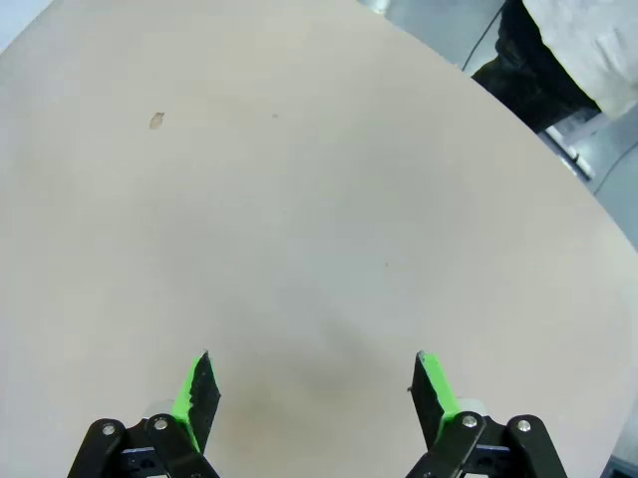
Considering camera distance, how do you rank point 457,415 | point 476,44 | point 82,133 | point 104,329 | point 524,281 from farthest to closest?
point 476,44 → point 524,281 → point 82,133 → point 104,329 → point 457,415

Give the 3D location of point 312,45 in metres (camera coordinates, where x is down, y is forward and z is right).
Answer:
(-0.191, 0.297, -0.008)

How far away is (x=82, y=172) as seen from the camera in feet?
0.79

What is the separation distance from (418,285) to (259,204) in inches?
5.27

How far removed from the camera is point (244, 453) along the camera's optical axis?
225 mm

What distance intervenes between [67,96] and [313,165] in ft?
0.78

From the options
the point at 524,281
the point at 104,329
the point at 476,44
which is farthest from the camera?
the point at 476,44

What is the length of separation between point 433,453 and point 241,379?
184 mm

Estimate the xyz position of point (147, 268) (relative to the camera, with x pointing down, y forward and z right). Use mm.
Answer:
(12, 238, -124)

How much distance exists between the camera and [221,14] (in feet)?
0.95

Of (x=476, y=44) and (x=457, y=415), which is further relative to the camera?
(x=476, y=44)

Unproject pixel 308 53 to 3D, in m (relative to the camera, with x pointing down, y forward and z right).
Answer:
(-0.181, 0.294, -0.011)

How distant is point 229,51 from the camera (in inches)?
11.11

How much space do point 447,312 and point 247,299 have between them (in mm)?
152

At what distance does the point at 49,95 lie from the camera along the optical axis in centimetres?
24.7

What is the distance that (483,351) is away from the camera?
269 millimetres

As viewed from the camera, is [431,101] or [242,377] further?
[431,101]

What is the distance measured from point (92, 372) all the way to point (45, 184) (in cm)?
15.7

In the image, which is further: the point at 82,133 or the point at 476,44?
the point at 476,44

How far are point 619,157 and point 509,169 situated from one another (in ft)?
6.67

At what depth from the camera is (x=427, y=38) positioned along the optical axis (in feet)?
4.55

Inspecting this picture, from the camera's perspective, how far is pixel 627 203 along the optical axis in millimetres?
1486

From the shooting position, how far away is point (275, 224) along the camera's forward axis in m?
0.26
